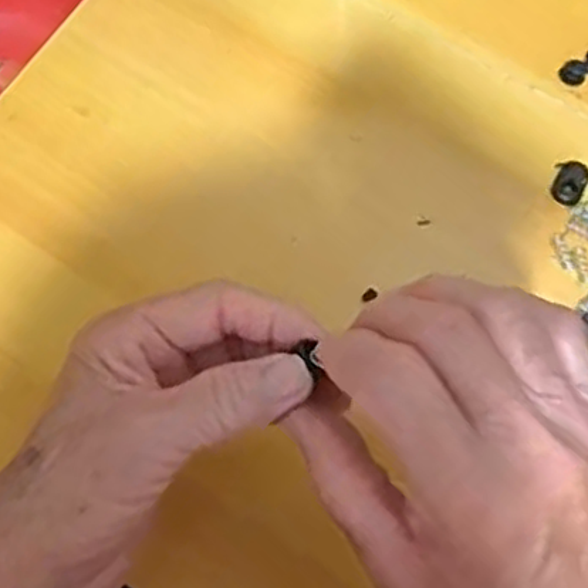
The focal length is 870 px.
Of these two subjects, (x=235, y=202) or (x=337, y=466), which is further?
(x=235, y=202)

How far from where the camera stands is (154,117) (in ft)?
1.397

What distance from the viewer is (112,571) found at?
0.305 m

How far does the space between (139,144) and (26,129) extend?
60mm

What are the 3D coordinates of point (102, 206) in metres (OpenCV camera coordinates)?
(-0.091, -0.042, 0.415)

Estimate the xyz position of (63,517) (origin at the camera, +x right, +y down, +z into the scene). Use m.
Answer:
(-0.070, 0.066, 0.276)

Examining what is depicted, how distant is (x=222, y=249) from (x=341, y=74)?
109 millimetres

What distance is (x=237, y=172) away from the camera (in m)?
0.425

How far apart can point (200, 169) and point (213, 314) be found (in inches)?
5.29

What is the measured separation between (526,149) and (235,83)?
150 millimetres

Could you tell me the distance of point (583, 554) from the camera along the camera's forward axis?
25.2cm

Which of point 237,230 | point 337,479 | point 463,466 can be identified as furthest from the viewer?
point 237,230

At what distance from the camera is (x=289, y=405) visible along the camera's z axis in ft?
0.974

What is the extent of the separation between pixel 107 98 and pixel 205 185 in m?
0.069

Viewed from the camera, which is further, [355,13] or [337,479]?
[355,13]

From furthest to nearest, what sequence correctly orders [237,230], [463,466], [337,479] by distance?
[237,230] > [337,479] > [463,466]

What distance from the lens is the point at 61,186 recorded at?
416 mm

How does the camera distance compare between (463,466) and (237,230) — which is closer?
(463,466)

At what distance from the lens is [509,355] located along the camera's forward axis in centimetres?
26.1

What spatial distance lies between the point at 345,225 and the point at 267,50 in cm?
9.9

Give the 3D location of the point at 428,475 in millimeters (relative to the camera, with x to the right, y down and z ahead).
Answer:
(36, 47, 241)

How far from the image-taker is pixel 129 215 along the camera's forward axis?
1.365 feet

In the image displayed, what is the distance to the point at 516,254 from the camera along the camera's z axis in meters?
0.415
